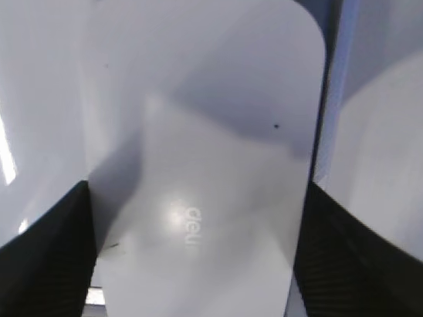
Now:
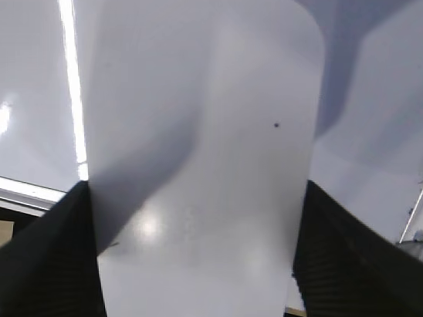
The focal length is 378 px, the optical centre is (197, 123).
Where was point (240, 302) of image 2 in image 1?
out of view
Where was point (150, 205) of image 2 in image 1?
moved
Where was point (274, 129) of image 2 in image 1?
moved
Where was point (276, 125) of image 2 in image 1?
moved
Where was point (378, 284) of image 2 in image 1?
on the gripper
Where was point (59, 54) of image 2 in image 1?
out of view
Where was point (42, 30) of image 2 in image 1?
out of view
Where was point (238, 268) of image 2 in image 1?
out of view
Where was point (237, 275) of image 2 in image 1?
out of view
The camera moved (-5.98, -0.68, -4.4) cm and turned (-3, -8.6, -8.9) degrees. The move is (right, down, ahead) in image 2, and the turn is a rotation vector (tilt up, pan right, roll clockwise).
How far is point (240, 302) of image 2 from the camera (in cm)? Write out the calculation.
In image 1: out of view, so can't triangulate
Estimated depth ~ 12.7 cm
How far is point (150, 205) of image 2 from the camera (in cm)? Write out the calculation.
In image 1: it moved, so can't triangulate
Estimated depth ~ 11.2 cm
